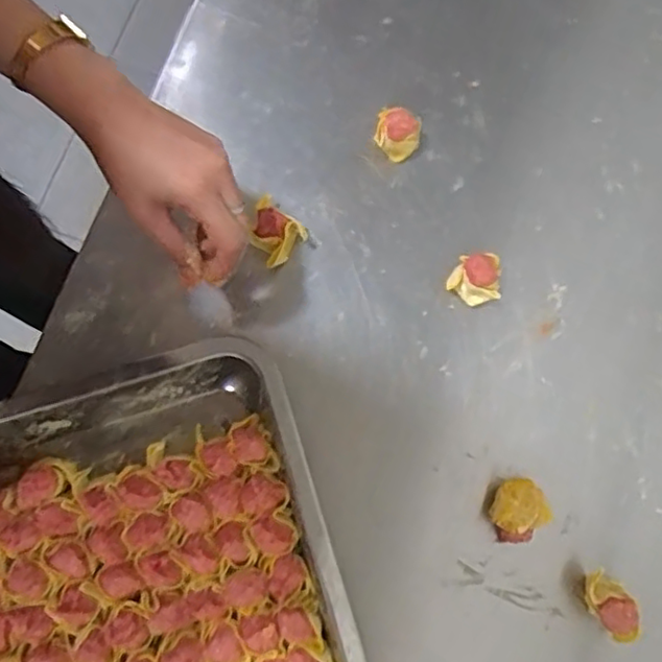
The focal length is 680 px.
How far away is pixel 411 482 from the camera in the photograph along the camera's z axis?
1.669ft

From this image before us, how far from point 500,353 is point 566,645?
21.8cm

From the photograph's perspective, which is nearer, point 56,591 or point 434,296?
point 56,591

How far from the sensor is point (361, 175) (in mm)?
561

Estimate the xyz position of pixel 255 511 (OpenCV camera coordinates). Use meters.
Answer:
(-0.052, 0.124, 0.464)

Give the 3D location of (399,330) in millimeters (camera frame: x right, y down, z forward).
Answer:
(54, 0, 536)

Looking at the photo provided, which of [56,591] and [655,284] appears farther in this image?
[655,284]

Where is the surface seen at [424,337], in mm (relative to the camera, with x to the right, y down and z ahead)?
(74, 5, 534)

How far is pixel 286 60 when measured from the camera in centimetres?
58.7

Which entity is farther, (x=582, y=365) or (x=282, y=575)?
(x=582, y=365)

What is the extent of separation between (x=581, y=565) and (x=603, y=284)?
21.9 centimetres

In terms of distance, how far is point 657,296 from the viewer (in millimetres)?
543

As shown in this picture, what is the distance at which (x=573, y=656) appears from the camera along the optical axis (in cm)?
49.0

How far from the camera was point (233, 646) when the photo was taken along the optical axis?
0.448 metres

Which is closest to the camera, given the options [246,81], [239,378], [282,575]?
[282,575]

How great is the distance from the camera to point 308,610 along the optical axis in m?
0.461

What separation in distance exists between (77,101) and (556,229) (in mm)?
374

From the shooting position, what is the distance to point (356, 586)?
1.609ft

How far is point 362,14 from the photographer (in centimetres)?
60.2

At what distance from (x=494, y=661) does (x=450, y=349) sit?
22.9 centimetres

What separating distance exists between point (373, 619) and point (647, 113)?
475mm

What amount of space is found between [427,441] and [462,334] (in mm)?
88

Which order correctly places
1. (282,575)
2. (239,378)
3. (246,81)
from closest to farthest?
(282,575) < (239,378) < (246,81)
